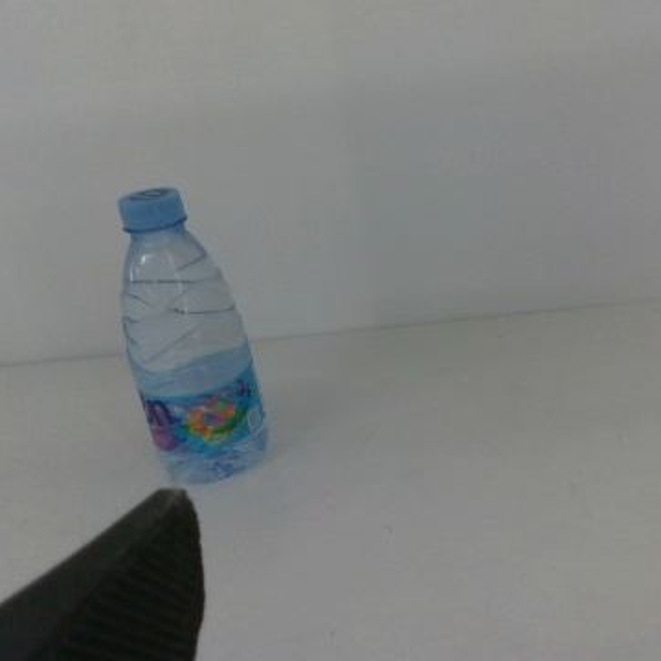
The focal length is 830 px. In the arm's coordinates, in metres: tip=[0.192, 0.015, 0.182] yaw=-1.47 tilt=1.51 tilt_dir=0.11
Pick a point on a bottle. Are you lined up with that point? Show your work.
Bottle: pixel (191, 358)
Where the gripper would land if lowered straight down: below the picture
Offset right in the picture ≈ -0.134 m
Offset up in the picture ≈ 0.306 m
Picture right, in the arm's axes = (cos(yaw), sin(yaw)) = (cos(-1.47), sin(-1.47)) = (0.101, -0.995)
Picture up, in the arm's axes = (-sin(yaw), cos(yaw)) = (0.995, 0.101)
Move = offset right × picture right + offset up × picture up = -0.134 × (0.101, -0.995) + 0.306 × (0.995, 0.101) = (0.291, 0.164) m
Goal = tip + move = (0.192, 0.015) + (0.291, 0.164) = (0.483, 0.179) m
Distance to move = √(0.291² + 0.164²) = 0.334 m
Lined up (within 0.02 m)? 0.334 ≥ 0.02, so no
